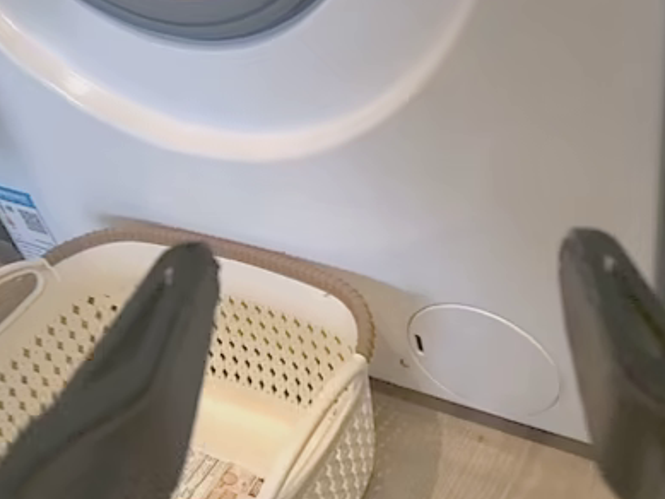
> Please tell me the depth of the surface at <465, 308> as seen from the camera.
54.6 cm
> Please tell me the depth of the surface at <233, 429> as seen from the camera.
69.0 cm
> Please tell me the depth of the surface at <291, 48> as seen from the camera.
49.3 cm
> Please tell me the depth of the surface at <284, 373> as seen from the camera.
67.2 cm
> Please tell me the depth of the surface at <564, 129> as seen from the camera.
40.7 cm
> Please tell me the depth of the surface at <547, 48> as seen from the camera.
38.1 cm
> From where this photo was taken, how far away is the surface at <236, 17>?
49.7 cm
